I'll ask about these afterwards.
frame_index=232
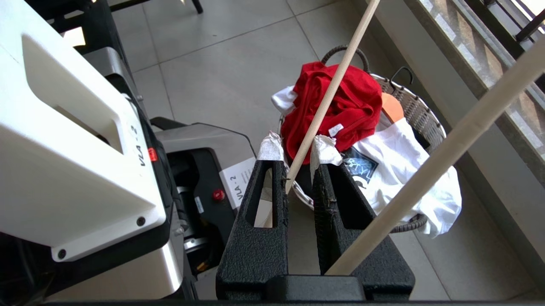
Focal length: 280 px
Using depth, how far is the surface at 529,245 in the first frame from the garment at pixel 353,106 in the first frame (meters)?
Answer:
Around 0.639 m
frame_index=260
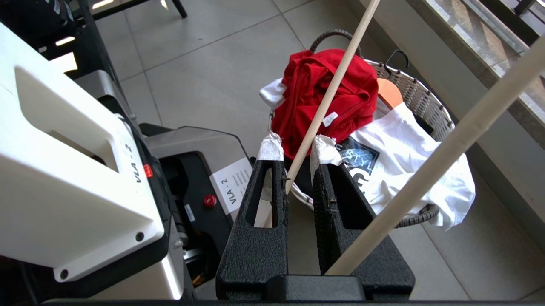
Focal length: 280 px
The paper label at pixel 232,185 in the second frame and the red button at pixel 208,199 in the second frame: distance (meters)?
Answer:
Around 0.061 m
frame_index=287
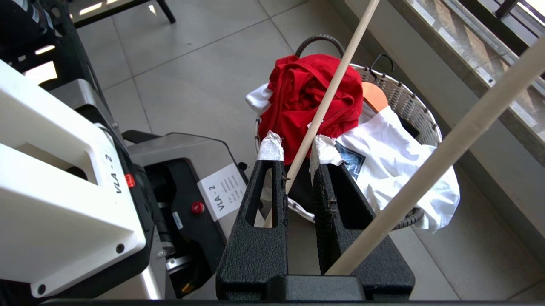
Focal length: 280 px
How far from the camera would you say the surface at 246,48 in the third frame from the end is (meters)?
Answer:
Around 1.121 m
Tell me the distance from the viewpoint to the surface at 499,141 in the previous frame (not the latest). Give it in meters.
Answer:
Around 0.691 m
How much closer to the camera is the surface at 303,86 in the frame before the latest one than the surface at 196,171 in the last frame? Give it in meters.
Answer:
0.147 m
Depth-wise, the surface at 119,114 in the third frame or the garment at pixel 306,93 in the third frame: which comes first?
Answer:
The garment at pixel 306,93 in the third frame
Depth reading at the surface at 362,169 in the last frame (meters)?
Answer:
Around 0.516 m
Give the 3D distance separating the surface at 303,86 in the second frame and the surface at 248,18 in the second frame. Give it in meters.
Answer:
Around 0.782 m
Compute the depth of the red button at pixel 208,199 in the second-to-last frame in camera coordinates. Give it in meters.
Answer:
Around 0.617 m
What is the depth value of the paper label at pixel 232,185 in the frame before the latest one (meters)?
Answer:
Around 0.623 m
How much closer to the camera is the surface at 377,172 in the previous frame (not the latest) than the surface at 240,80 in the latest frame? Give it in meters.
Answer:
0.518 m
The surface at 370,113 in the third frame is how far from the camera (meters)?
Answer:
Around 0.578 m
